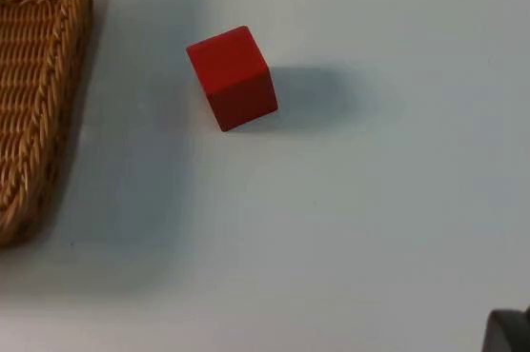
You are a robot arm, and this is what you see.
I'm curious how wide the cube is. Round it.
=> 5 cm
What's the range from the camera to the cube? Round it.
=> 42 cm
